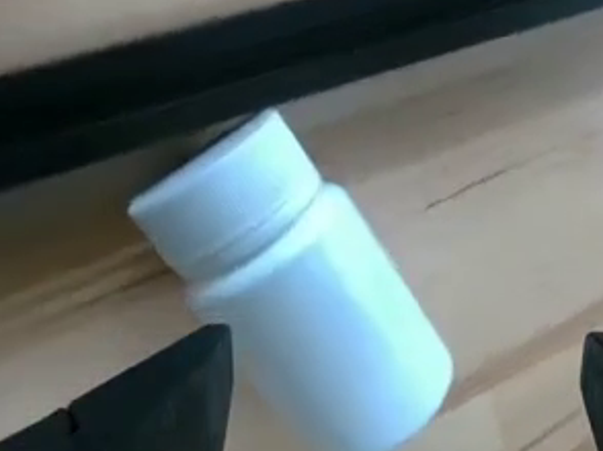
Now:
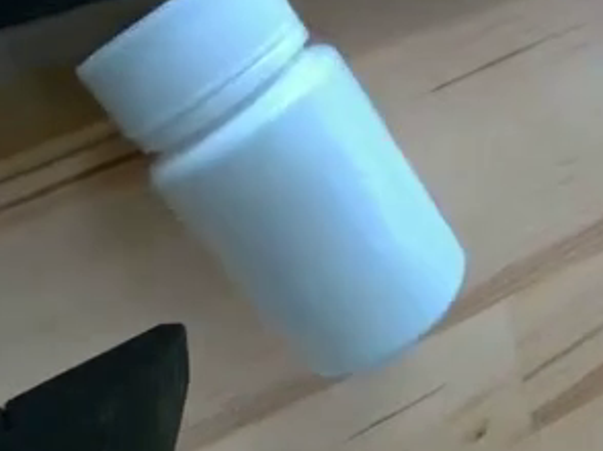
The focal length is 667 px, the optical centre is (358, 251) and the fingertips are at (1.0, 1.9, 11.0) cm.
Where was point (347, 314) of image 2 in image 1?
[351, 417]
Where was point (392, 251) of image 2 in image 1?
[391, 367]
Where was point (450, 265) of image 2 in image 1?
[439, 373]
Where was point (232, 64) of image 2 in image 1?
[259, 213]
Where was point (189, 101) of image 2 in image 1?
[223, 241]
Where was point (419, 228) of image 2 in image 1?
[412, 344]
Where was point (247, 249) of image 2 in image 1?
[267, 363]
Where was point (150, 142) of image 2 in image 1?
[189, 272]
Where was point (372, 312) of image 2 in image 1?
[370, 414]
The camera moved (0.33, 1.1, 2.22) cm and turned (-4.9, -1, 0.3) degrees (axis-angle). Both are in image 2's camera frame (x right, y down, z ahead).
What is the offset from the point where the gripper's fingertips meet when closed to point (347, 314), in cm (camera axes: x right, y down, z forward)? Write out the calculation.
Match in image 1: (351, 417)
Lens distortion: small
Corrected for the turn = (351, 417) rotated by (4.9, 1, -0.3) degrees = (363, 358)
Shift in y = 358 - 314 = 44 px
Pixels from centre = 358 - 251 = 107 px
Depth = (focal length * move down - pixels from centre * move ahead) / shift = (667 * 1.1 - 107 * 2.22) / 44 = (733.7 - 237.54) / 44 = 496.16 / 44 = 11.3 cm
Right of the camera = (x - centre x) * depth / focal length = (347 - 358) * 11.3 / 667 = -0.2 cm
Down from the camera = (y - centre y) * depth / focal length = (314 - 251) * 11.3 / 667 = 1.1 cm
Offset = (right, down, depth) - fingertips = (-0.2, 1.1, 11.3) - (1.0, 1.9, 11.0) = (-1.2, -0.8, 0.3) cm
If I closed now, would that point be between the fingertips? maybe
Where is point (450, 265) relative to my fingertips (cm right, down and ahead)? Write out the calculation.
Match in image 1: (439, 373)
Lens distortion: small
Corrected for the turn = (439, 373) rotated by (4.9, 1, -0.3) degrees = (450, 315)
Shift in y = 315 - 265 = 50 px
Pixels from centre = 315 - 251 = 64 px
Depth = (focal length * move down - pixels from centre * move ahead) / shift = (667 * 1.1 - 64 * 2.22) / 50 = (733.7 - 142.08) / 50 = 591.62 / 50 = 11.8 cm
Right of the camera = (x - centre x) * depth / focal length = (450 - 358) * 11.8 / 667 = 1.6 cm
Down from the camera = (y - centre y) * depth / focal length = (265 - 251) * 11.8 / 667 = 0.2 cm
Offset = (right, down, depth) - fingertips = (1.6, 0.2, 11.8) - (1.0, 1.9, 11.0) = (0.6, -1.7, 0.8) cm
If I closed now, would that point be between the fingertips? maybe
